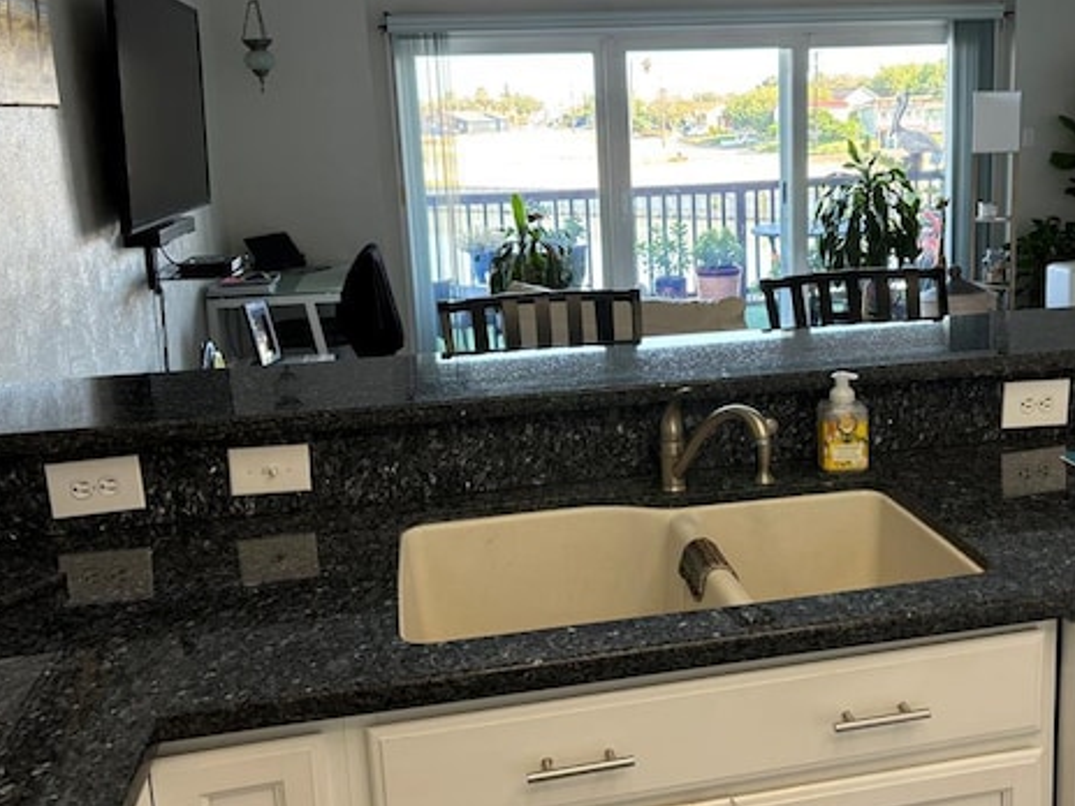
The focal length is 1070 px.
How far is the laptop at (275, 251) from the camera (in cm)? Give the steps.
Edges: (247, 255), (305, 255)
Actual size: about 29.4 cm
Size in pixels = 305 - 247 = 58 px
Distance from the camera = focal length * actual size / size in pixels = 1070 * 29.4 / 58 = 542.4 cm
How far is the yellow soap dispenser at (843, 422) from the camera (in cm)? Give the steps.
Edges: (841, 370), (844, 473)
Actual size: about 16.4 cm
Size in pixels = sqrt((844 - 841)^2 + (473 - 370)^2) = 103 px
Distance from the camera = focal length * actual size / size in pixels = 1070 * 16.4 / 103 = 170.4 cm
